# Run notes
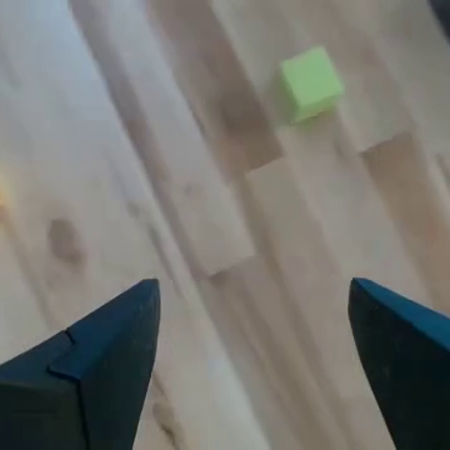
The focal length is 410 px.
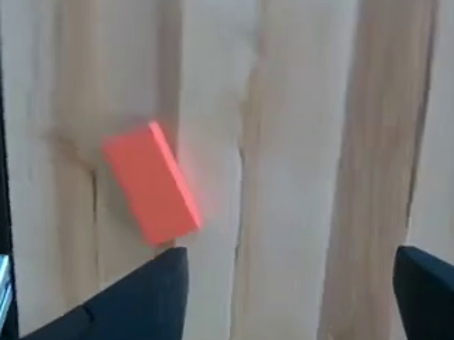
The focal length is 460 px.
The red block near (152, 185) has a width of three centimetres.
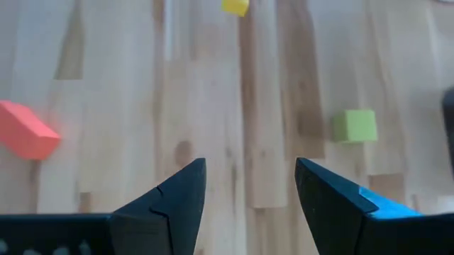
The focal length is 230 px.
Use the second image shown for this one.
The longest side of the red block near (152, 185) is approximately six centimetres.
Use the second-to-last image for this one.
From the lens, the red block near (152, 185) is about twenty-four centimetres away.
